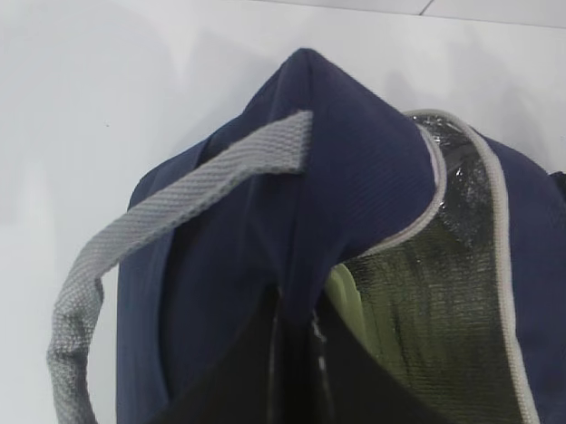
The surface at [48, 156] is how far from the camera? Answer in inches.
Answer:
13.4 in
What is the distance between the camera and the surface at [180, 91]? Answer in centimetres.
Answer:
38.6 cm
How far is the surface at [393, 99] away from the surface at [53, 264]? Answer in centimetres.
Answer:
33.6 cm
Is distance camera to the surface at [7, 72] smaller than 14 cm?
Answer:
No
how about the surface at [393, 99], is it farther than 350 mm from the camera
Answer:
Yes
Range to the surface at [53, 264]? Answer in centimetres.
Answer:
31.6 cm
